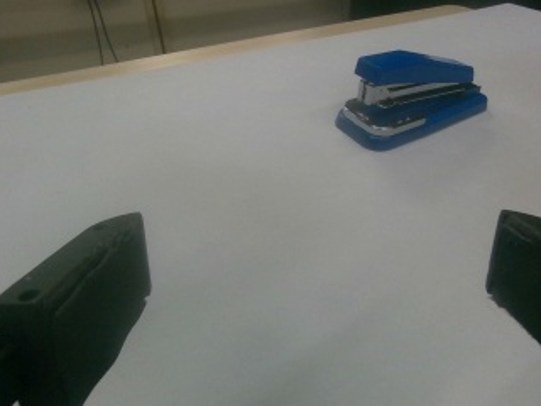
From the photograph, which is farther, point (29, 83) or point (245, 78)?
point (29, 83)

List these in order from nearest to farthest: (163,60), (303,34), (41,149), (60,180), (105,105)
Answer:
1. (60,180)
2. (41,149)
3. (105,105)
4. (163,60)
5. (303,34)

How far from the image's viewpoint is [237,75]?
37.5 cm

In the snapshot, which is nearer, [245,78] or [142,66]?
[245,78]

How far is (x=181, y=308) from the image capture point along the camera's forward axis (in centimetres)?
17.7

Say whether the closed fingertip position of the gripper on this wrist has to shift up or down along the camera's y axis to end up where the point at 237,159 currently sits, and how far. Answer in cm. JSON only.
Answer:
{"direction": "up", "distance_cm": 3.9}

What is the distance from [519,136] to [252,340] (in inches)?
10.42

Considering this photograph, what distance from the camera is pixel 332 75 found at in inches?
14.69

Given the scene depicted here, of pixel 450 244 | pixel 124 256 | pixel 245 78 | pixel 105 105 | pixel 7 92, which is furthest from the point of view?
pixel 7 92

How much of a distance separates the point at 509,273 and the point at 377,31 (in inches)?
18.40

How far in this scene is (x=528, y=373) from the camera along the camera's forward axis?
15.0cm

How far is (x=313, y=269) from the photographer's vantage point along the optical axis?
0.632 ft

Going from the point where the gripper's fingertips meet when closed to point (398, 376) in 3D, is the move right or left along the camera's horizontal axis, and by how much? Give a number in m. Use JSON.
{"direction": "right", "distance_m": 0.040}

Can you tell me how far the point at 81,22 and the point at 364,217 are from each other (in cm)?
133.8

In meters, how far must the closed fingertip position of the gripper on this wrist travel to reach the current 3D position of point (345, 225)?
0.107

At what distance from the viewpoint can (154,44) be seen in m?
1.400

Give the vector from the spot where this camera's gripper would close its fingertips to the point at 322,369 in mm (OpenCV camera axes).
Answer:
(9, 63, 40)

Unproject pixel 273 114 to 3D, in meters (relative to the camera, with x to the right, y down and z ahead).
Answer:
(0.002, -0.076, 0.316)

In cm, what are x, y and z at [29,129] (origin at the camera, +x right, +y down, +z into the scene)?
(-19.7, -6.0, 30.4)

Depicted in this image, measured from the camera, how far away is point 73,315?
0.206 feet

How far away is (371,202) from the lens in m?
0.230

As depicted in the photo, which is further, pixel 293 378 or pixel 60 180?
pixel 60 180

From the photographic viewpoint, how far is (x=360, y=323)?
0.169 metres

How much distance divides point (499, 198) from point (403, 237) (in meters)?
0.078

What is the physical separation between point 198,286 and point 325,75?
0.271m

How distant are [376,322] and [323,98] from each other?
225mm

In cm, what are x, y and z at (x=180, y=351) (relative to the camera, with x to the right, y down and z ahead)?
(-3.9, 6.5, 16.1)
